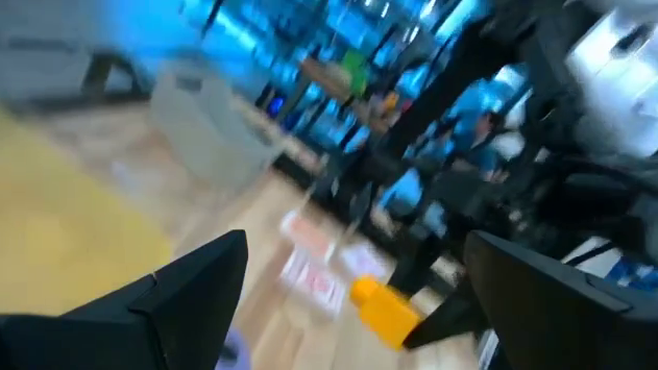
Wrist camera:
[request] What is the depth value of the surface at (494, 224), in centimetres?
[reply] 24.9 cm
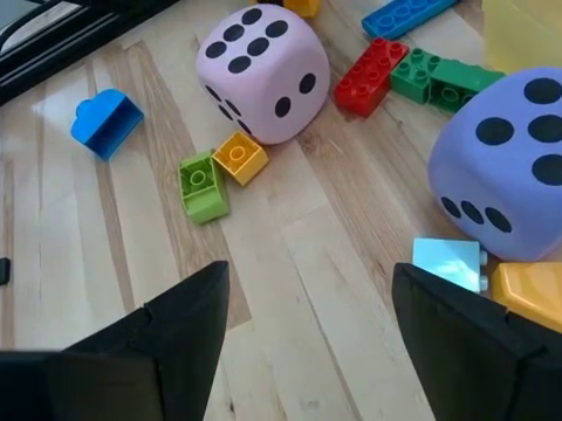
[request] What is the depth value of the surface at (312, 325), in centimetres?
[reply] 25.8 cm
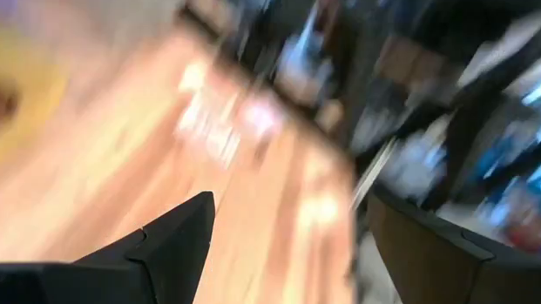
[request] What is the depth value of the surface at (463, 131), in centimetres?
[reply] 21.2 cm
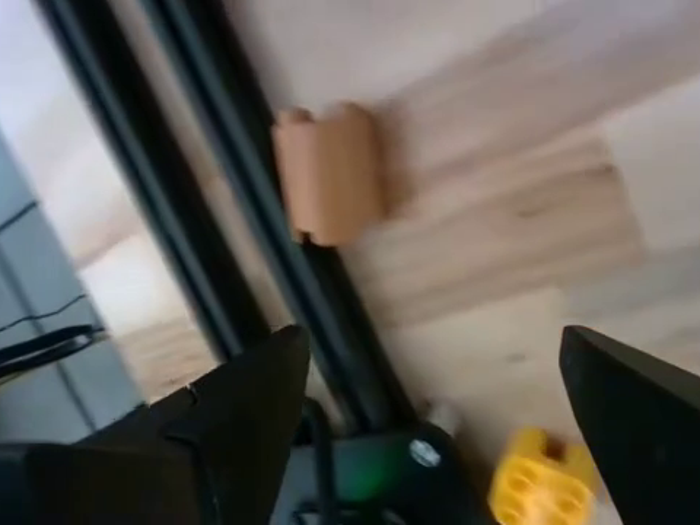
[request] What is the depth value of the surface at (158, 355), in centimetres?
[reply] 27.6 cm
